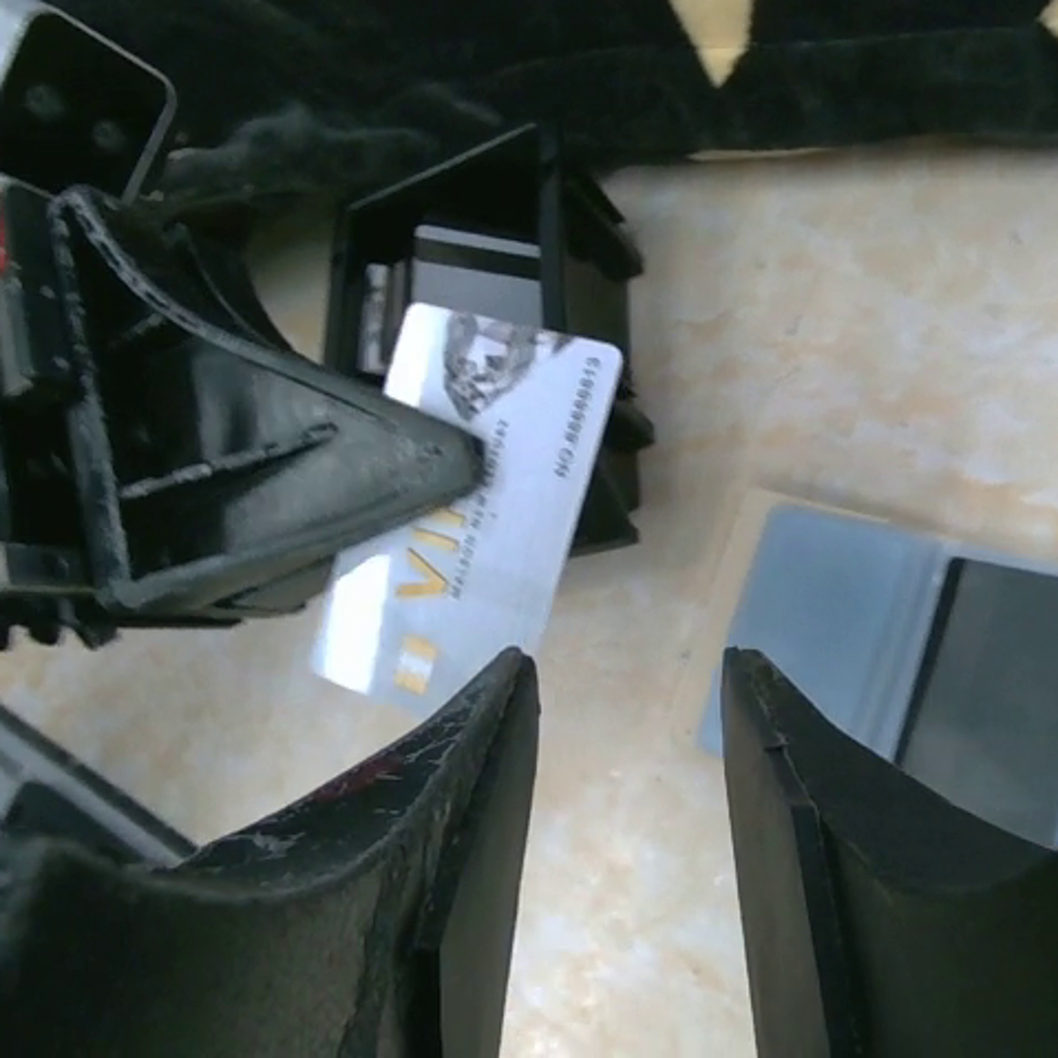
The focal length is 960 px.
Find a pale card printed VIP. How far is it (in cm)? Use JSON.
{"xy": [440, 595], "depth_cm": 20.0}
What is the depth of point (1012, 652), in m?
0.310
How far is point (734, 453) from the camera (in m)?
0.393
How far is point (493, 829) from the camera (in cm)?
10.4
